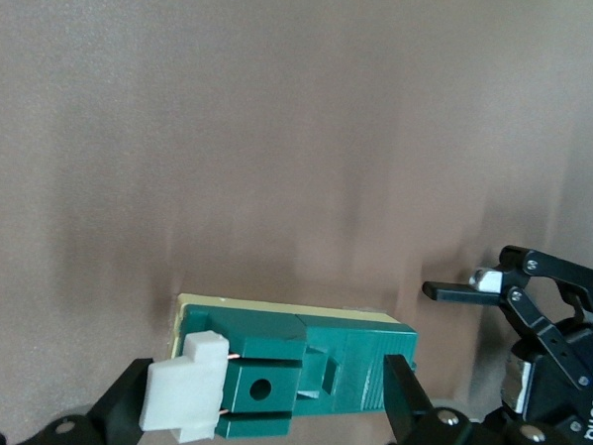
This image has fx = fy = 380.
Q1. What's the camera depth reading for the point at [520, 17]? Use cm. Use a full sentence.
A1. The depth of the point at [520, 17] is 23.9 cm.

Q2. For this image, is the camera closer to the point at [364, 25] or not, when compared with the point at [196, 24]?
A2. no

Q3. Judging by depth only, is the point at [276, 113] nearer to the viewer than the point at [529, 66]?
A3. yes

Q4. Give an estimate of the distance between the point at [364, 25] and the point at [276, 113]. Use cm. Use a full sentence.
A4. The distance of the point at [364, 25] from the point at [276, 113] is about 6.8 cm.

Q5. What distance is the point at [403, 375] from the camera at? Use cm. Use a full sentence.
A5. The camera sees the point at [403, 375] at a depth of 12.9 cm.

